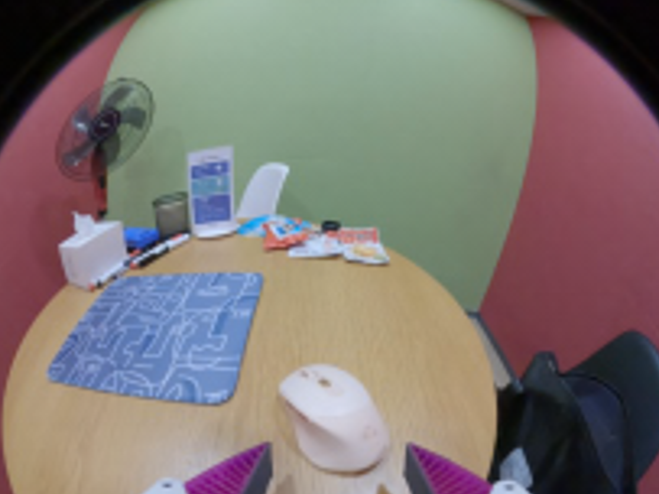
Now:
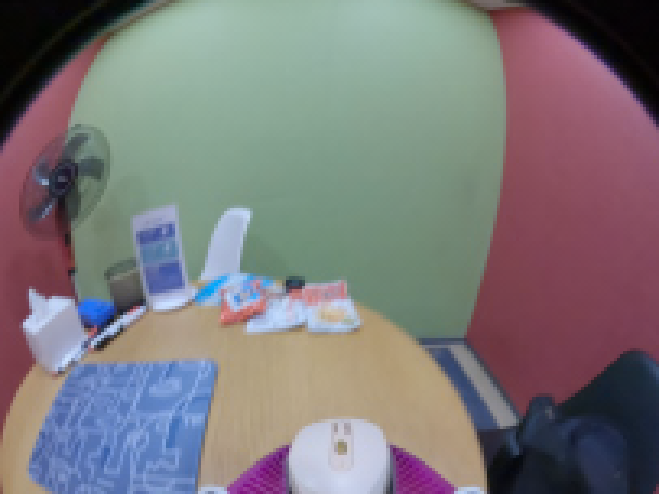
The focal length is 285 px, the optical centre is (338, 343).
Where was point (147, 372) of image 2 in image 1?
[195, 279]
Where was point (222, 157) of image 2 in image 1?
[262, 117]
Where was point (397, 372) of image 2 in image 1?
[421, 298]
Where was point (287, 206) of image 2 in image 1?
[321, 166]
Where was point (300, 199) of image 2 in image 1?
[334, 162]
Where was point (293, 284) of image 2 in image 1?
[330, 226]
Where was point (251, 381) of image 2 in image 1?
[294, 290]
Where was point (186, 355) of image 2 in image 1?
[233, 270]
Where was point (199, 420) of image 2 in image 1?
[247, 314]
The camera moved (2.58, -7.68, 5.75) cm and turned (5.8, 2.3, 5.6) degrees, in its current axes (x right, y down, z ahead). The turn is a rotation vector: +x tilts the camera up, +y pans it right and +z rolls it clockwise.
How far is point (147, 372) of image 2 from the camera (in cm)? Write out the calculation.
Same point in image 1: (195, 279)
Lens distortion: too large to triangulate
Estimated depth ≈ 33.9 cm
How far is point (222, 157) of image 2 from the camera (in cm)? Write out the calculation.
Same point in image 1: (262, 117)
Lens distortion: too large to triangulate
Estimated depth ≈ 94.7 cm
